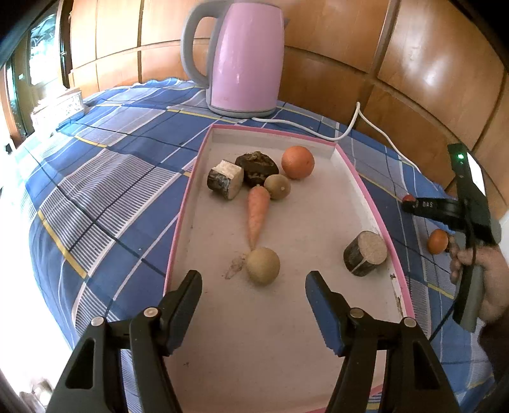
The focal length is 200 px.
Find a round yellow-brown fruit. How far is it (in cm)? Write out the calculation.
Location: (263, 265)
Edges: (258, 285), (266, 247)
Size in the image = sqrt((266 - 258)^2 + (285 - 247)^2) = 39 px
Real size: about 2.7 cm
Distance = focal length * real size / size in the image = 200 * 2.7 / 39 = 13.8 cm
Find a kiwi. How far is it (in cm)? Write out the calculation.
Location: (277, 187)
Edges: (271, 175), (284, 197)
Size in the image = sqrt((284 - 271)^2 + (197 - 175)^2) = 26 px
Real size: about 2.5 cm
Distance = focal length * real size / size in the image = 200 * 2.5 / 26 = 19.2 cm
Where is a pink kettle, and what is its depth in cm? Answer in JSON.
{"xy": [244, 60], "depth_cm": 24.1}
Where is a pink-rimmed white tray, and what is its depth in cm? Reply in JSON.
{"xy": [359, 181], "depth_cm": 20.7}
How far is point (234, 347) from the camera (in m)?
0.111
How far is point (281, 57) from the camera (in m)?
0.260
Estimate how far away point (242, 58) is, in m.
0.238
